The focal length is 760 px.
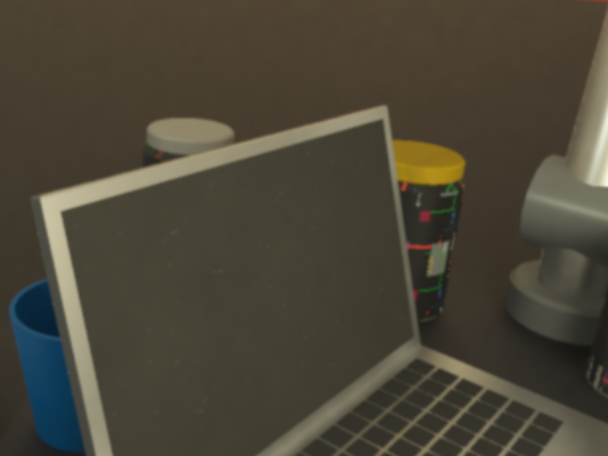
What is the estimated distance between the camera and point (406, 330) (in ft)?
1.945

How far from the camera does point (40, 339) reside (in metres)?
0.425

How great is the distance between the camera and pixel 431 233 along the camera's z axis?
2.055 feet

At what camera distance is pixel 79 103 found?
127.1 cm

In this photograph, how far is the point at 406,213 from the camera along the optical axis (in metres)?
0.618

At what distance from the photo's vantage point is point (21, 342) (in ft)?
1.435

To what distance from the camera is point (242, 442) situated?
441mm

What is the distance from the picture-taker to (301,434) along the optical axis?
1.597ft

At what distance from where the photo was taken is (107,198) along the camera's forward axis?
1.190 feet
